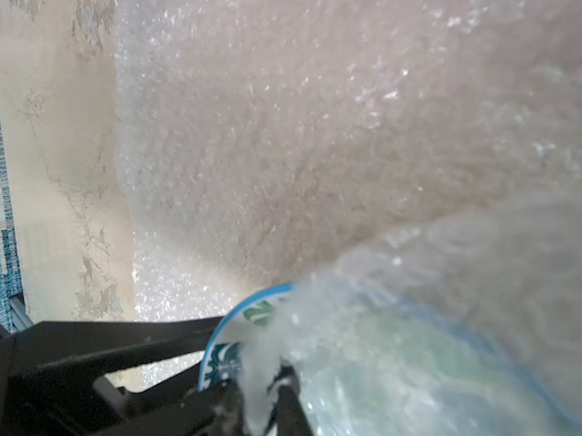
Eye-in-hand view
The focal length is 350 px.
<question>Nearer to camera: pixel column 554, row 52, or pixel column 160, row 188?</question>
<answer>pixel column 554, row 52</answer>
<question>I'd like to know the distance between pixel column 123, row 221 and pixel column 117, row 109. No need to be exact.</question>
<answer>8 cm</answer>
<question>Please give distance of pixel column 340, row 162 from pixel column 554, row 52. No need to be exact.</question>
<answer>7 cm</answer>
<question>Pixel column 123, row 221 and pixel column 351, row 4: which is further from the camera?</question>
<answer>pixel column 123, row 221</answer>
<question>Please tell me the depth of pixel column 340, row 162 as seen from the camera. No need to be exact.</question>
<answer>14 cm</answer>
